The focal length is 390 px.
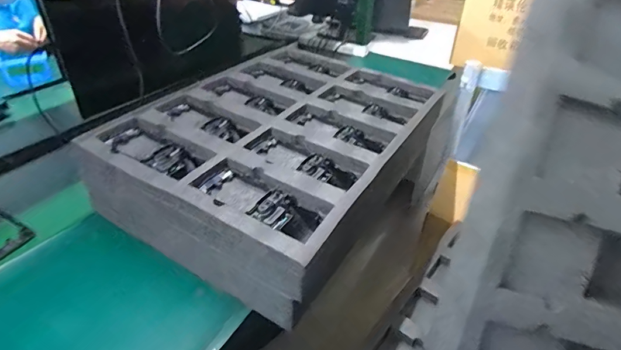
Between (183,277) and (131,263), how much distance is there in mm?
82

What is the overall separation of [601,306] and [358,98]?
54.3 centimetres

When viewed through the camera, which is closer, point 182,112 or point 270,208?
point 270,208

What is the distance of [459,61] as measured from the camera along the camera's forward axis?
1.110 metres

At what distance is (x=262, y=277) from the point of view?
0.510 metres

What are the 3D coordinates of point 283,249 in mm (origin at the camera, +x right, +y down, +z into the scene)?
(-32, 87, 460)

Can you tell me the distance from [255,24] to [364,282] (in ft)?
3.717

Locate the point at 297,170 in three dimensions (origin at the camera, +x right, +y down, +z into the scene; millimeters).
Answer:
(-19, -7, 613)

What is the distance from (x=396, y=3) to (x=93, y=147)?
1.179m

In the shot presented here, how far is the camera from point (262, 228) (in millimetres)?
486

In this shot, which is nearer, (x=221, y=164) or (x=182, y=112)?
(x=221, y=164)

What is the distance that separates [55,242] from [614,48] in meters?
0.779

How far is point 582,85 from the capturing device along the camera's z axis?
0.374 metres

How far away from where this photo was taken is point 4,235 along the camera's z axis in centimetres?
67.6

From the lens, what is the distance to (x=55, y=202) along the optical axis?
2.494 ft

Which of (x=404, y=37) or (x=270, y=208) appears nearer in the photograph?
(x=270, y=208)

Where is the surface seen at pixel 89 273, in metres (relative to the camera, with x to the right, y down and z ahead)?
(-0.330, 0.146, 0.596)

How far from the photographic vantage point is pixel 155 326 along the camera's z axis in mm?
542

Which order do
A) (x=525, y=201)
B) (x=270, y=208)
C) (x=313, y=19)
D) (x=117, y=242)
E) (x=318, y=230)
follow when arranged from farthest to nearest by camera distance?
1. (x=313, y=19)
2. (x=117, y=242)
3. (x=270, y=208)
4. (x=318, y=230)
5. (x=525, y=201)

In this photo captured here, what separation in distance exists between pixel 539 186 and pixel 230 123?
0.519 meters

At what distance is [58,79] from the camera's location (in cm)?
121.1

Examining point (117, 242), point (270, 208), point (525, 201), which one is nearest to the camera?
point (525, 201)

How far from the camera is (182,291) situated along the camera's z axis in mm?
590
